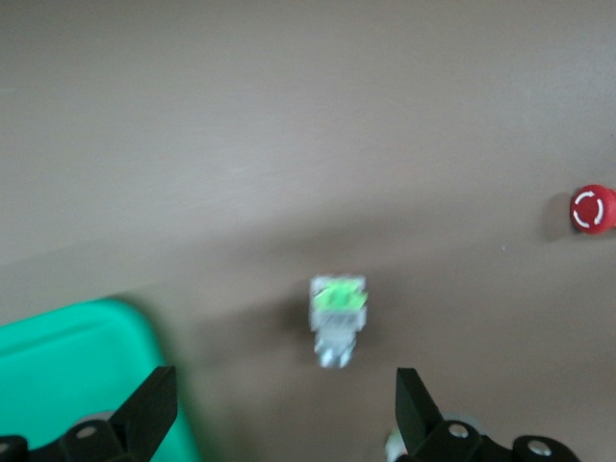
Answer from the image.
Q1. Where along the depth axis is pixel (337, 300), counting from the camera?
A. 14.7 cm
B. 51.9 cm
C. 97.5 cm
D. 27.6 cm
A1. D. 27.6 cm

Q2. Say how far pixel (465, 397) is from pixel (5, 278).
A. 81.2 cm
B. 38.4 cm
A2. B. 38.4 cm

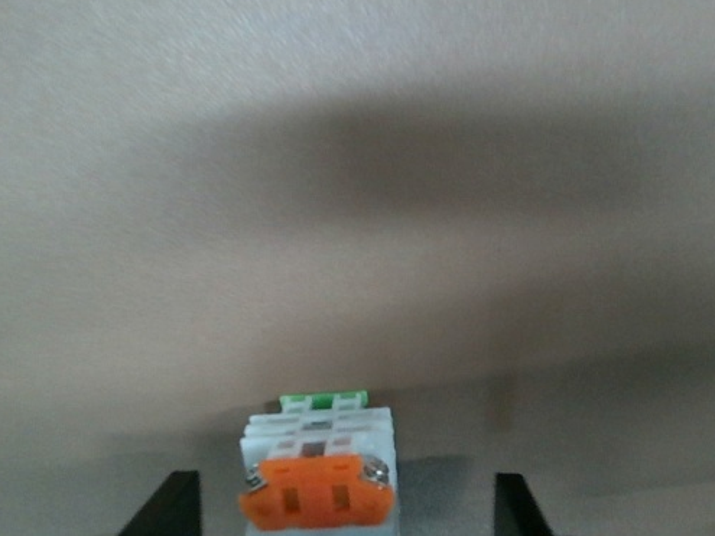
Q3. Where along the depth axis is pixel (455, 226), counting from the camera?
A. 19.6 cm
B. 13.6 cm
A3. B. 13.6 cm

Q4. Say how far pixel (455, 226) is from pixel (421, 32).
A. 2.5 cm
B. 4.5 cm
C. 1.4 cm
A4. B. 4.5 cm

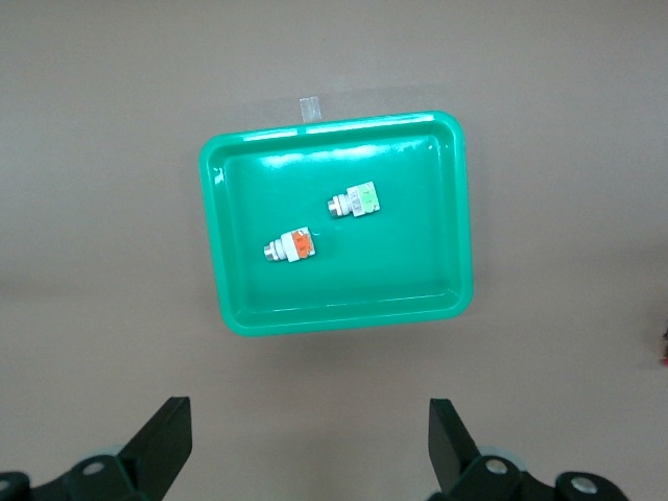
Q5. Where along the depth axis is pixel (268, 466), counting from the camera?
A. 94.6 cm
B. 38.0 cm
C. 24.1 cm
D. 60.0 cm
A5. D. 60.0 cm

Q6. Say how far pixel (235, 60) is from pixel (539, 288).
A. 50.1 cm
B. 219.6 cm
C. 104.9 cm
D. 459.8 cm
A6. A. 50.1 cm

